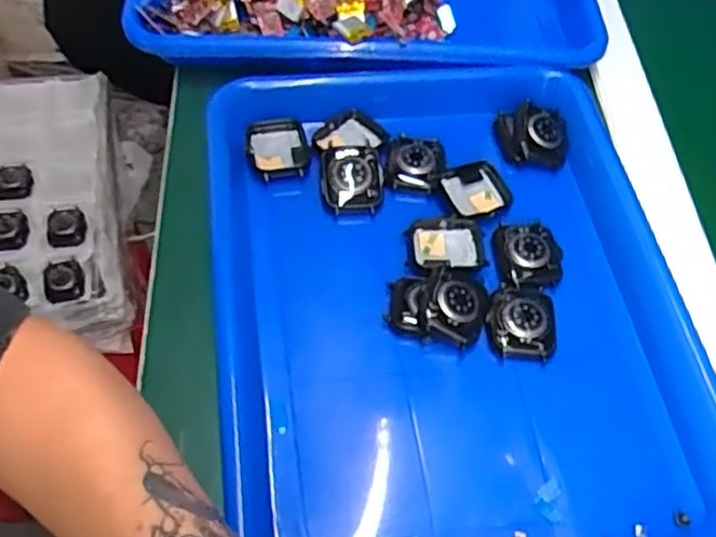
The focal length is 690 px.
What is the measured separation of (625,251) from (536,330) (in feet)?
0.382

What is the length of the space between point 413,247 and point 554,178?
0.113 metres

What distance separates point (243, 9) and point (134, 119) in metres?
1.024

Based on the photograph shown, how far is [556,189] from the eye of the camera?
44.7cm

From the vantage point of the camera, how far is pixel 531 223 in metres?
0.426

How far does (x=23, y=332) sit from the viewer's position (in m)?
0.322

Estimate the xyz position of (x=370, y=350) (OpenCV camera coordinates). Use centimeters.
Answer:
(0.7, 4.5, 37.2)

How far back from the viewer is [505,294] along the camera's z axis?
391 millimetres

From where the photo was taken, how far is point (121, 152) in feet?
2.810

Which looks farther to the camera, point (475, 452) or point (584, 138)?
point (584, 138)

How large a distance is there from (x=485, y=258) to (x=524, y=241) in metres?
0.026

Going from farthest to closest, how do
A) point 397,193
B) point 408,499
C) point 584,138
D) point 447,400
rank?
point 584,138 > point 397,193 > point 447,400 > point 408,499

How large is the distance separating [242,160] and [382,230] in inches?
3.94

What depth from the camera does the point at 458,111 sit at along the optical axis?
48.2 cm

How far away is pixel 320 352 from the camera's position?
1.214ft

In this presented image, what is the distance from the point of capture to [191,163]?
1.527 feet

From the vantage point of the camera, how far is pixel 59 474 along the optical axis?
273 mm

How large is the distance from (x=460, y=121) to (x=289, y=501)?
286 millimetres

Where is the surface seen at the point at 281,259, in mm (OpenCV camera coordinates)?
(-44, -4, 408)

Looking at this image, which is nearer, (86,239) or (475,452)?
(475,452)

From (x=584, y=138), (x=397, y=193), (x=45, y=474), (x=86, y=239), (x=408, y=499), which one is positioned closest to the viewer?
(x=45, y=474)

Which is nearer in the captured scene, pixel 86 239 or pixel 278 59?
pixel 278 59

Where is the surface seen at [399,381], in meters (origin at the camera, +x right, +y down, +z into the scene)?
(0.022, 0.061, 0.364)
